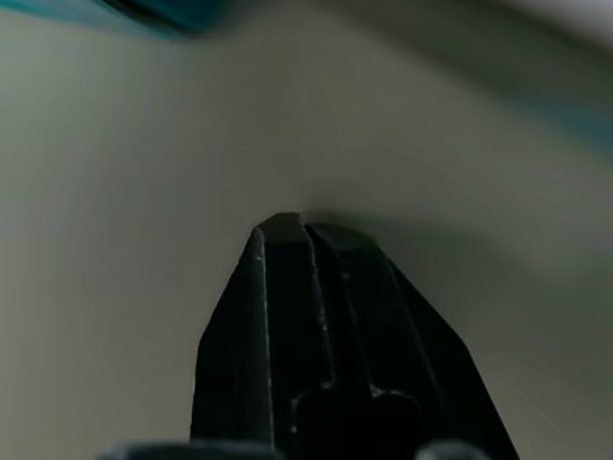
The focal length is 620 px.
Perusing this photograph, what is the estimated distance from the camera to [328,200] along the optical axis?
98 mm

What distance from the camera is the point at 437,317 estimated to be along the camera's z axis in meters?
0.076

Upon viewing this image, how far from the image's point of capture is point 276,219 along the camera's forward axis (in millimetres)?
87

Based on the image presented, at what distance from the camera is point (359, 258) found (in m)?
0.080

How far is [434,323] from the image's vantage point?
75 millimetres
